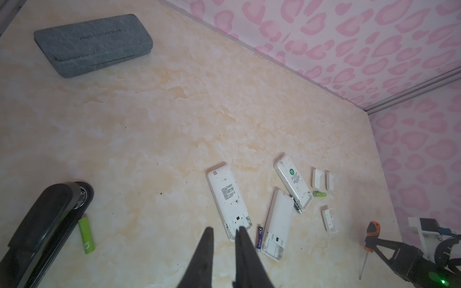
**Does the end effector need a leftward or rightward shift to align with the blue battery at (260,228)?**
Right, as far as I can tell.

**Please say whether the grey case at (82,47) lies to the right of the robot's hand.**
no

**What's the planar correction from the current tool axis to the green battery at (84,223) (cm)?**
Move the gripper 18.8 cm to the left and 10.0 cm down.

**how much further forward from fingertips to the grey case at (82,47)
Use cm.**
23.4 cm ahead.

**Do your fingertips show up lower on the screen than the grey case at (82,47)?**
Yes.

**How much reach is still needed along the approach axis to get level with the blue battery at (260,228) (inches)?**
It's 6.5 in.

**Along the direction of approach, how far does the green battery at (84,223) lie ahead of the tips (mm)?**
Approx. 91 mm.

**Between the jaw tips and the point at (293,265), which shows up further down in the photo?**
In the photo, the point at (293,265) appears further down.

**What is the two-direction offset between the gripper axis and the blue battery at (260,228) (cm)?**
The in-plane displacement from the gripper axis to the blue battery at (260,228) amounts to 7.7 cm to the right and 21.0 cm down.

